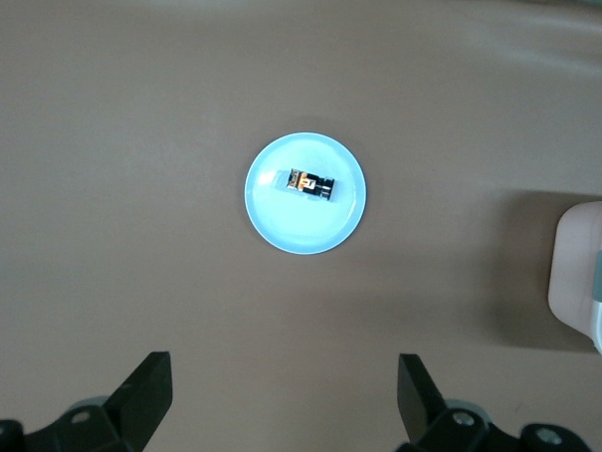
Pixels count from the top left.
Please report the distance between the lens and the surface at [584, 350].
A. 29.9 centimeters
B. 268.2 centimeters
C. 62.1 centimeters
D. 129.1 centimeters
C.
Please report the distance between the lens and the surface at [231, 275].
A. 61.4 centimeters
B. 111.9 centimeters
A.
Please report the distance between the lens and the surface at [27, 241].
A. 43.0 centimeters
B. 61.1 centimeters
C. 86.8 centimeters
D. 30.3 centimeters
B.
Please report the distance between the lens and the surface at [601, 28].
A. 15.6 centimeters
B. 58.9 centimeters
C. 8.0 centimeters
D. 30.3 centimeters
B.
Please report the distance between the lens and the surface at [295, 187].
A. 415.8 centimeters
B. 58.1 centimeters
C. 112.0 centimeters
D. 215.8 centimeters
B.
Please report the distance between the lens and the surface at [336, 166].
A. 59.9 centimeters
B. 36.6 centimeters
A.
